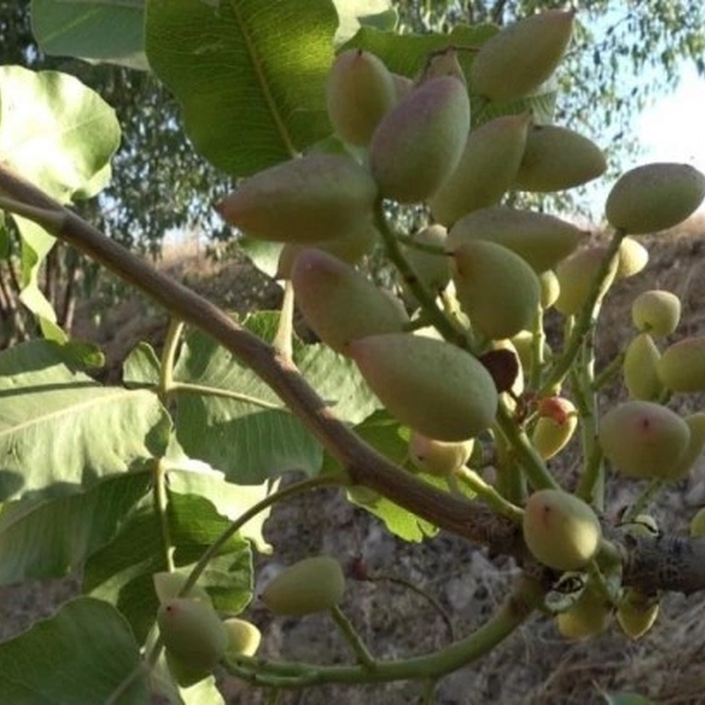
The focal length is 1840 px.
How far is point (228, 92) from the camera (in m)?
0.307
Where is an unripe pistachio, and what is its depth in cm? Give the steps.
Pixel: (303, 199)
Edges: (218, 211), (375, 189)
Size in pixels = √((375 − 218)² + (211 − 189)²) = 159 px
Physical size ≈ 2.1 cm
Depth = focal length × physical size / size in pixels = 1840 × 2.1 / 159 = 24.3 cm
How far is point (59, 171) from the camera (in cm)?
36.8
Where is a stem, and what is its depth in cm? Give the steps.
Pixel: (401, 666)
Edges: (232, 673), (539, 600)
Size in pixels = √((539 − 232)² + (673 − 600)²) = 316 px
Physical size ≈ 4.7 cm
Depth = focal length × physical size / size in pixels = 1840 × 4.7 / 316 = 27.4 cm
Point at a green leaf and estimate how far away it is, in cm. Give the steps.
Pixel: (49, 156)
Edges: (45, 73), (56, 339)
Size in pixels = √((56 − 45)² + (339 − 73)²) = 266 px
Physical size ≈ 5.4 cm
Depth = focal length × physical size / size in pixels = 1840 × 5.4 / 266 = 37.4 cm
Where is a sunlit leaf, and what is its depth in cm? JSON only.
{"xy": [33, 431], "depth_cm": 32.8}
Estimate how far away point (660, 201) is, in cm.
28.2
